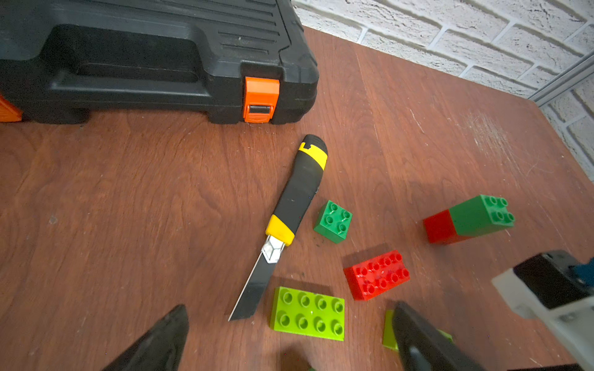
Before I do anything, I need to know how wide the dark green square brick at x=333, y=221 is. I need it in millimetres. 35 mm.
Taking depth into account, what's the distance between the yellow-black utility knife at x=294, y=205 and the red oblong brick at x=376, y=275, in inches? 4.3 in.
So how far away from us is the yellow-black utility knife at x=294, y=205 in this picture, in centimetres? 22.3 cm.
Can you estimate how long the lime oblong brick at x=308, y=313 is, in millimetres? 66 mm.
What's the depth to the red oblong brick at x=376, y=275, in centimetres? 21.6 cm.
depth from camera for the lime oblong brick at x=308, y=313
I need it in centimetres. 17.9 cm.
